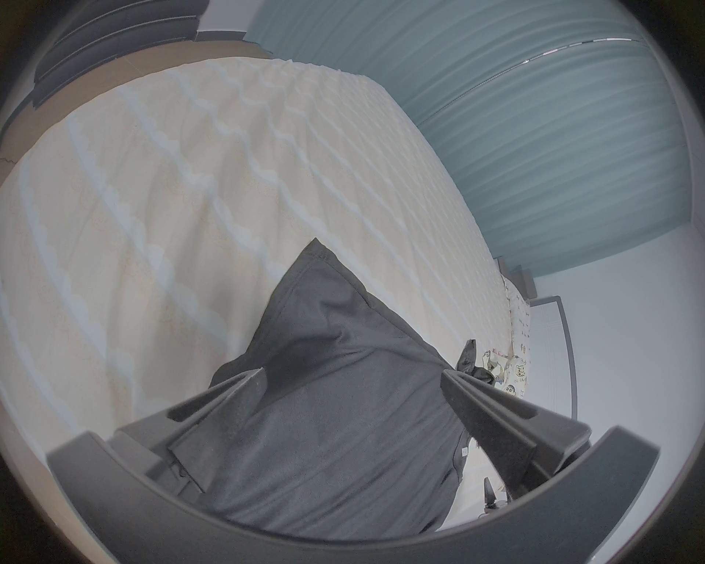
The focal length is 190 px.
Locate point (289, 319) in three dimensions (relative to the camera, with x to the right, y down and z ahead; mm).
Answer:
(-54, 33, 162)

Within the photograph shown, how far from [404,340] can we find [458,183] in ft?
4.65

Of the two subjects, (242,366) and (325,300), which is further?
(325,300)

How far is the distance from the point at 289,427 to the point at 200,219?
19.6 centimetres

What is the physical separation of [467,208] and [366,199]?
3.242 ft

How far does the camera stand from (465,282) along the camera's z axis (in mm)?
548

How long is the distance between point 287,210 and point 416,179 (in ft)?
1.50

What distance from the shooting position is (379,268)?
276 millimetres

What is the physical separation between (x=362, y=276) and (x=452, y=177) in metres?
1.39

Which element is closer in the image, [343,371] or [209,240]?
[209,240]

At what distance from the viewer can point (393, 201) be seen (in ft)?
1.18

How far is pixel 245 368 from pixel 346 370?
10.1 cm

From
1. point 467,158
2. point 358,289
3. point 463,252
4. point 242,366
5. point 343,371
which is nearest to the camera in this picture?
point 242,366

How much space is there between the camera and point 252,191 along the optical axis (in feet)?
0.58

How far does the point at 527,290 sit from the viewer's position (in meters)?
1.35

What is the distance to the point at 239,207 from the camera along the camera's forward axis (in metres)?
0.16

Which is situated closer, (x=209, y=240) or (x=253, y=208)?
(x=209, y=240)

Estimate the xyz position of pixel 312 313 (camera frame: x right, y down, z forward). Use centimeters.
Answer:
(-3.6, 2.9, 17.7)

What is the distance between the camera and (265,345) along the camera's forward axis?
5.52 inches

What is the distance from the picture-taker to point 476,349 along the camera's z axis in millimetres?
502

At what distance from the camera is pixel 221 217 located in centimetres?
15.0

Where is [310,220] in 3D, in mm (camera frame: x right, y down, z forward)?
(-47, -73, 217)

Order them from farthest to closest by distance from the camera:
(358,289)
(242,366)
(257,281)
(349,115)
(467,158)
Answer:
(467,158) → (349,115) → (358,289) → (257,281) → (242,366)
